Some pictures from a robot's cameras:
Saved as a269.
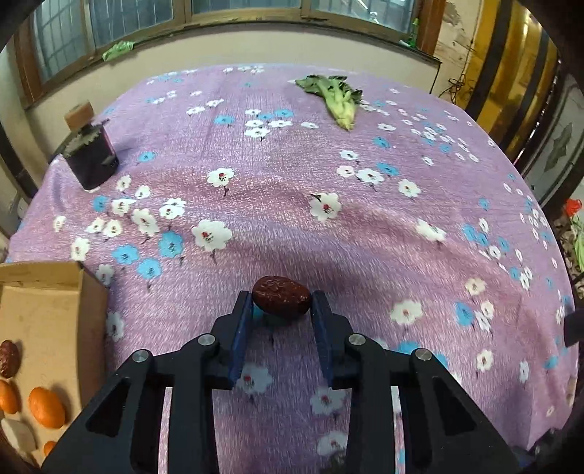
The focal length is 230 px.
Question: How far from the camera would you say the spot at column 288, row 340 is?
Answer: Approx. 11.9 cm

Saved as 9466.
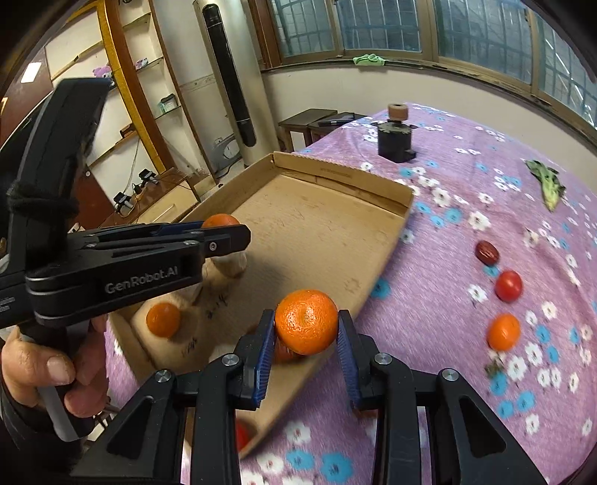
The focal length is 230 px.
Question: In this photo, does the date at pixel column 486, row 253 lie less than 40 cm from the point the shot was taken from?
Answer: Yes

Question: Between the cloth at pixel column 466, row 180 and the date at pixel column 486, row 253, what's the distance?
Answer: Approx. 16.4 cm

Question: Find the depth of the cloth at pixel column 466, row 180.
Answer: Approx. 27.5 cm

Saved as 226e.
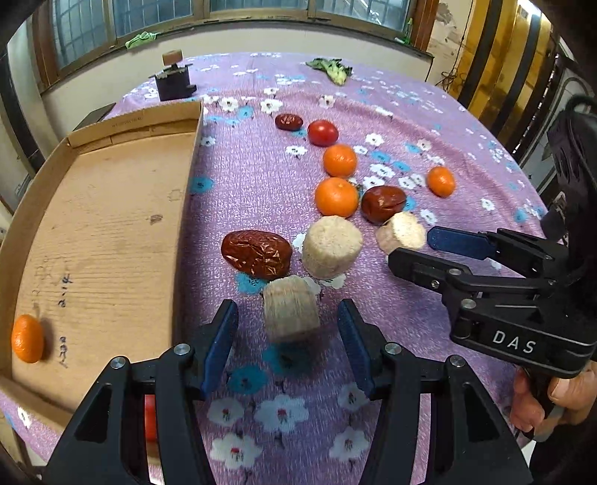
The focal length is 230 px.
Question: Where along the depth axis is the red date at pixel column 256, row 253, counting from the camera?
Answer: Approx. 13.0 cm

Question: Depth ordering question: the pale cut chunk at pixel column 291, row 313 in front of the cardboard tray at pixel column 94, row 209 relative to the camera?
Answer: Yes

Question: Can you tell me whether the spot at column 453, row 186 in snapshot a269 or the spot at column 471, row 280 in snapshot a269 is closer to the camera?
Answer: The spot at column 471, row 280 in snapshot a269

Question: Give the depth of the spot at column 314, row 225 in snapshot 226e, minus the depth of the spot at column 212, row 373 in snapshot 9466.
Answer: 6.7 cm

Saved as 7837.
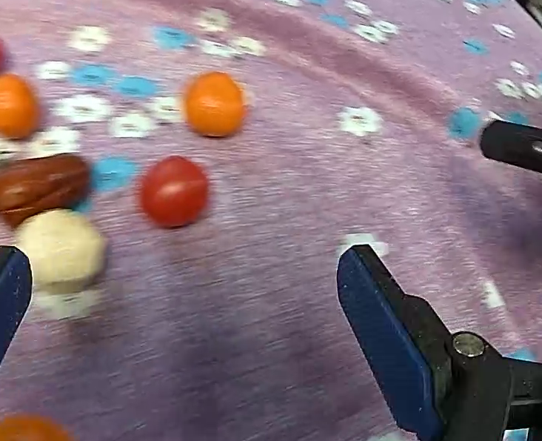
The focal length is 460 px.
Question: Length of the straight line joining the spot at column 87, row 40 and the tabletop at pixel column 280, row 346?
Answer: Approx. 20.7 cm

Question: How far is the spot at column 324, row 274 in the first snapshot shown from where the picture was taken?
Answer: Approx. 13.6 cm

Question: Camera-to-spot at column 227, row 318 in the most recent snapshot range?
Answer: Approx. 18.4 cm

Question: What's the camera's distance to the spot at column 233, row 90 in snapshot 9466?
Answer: Approx. 133.6 cm

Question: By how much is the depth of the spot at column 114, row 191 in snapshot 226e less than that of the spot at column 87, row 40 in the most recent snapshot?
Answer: 7.6 cm

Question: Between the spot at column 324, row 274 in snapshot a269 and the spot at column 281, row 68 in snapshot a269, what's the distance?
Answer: Approx. 45.9 cm

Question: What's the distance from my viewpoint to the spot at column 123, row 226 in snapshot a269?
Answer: Approx. 15.2 cm

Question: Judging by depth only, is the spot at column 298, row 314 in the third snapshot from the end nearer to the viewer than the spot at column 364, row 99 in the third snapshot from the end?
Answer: Yes

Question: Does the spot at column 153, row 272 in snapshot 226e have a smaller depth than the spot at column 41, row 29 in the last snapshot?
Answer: Yes

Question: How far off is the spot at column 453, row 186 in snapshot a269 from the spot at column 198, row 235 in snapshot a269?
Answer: Approx. 27.5 cm

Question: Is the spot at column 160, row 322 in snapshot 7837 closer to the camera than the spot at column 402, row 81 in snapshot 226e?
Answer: Yes

